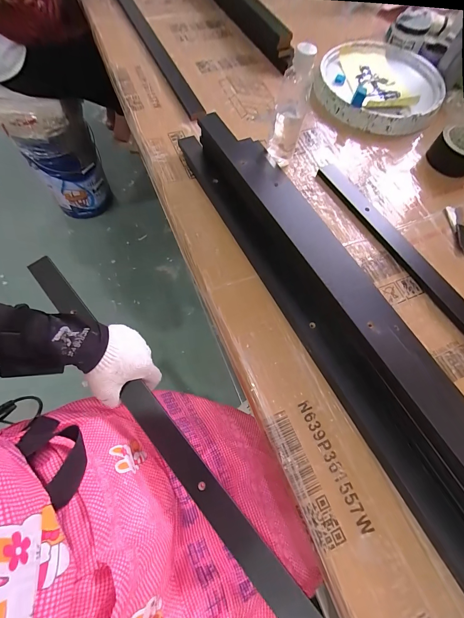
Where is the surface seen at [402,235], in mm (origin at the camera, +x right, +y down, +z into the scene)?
(307, -131, 511)

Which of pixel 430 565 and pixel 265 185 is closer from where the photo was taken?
pixel 430 565

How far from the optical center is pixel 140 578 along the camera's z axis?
274 millimetres

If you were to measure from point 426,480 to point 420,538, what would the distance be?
67 millimetres

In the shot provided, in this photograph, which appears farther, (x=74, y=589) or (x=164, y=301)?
(x=164, y=301)

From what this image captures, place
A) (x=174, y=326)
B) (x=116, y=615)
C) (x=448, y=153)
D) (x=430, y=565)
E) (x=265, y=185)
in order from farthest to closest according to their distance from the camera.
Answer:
(x=174, y=326) → (x=448, y=153) → (x=265, y=185) → (x=430, y=565) → (x=116, y=615)

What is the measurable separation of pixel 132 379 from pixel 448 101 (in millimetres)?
875

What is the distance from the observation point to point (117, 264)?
1.238 metres

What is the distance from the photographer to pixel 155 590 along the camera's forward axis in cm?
29.9

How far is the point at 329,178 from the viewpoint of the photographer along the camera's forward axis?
0.551 m

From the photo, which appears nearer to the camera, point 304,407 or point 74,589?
point 74,589

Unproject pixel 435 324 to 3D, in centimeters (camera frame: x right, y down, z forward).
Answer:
(32.5, 2.6, 45.0)

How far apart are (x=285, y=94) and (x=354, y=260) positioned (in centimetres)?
28.8

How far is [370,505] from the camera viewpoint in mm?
340

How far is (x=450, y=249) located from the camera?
50.7 cm

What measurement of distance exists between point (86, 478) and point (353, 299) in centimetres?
38.4

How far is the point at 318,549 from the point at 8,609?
0.990 feet

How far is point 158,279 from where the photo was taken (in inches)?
48.68

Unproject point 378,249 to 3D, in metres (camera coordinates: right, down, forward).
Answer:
(0.258, -0.105, 0.501)

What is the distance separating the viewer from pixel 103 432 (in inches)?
14.20

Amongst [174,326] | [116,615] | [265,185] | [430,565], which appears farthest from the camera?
[174,326]

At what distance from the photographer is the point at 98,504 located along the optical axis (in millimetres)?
289

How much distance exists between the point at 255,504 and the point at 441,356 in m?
0.353
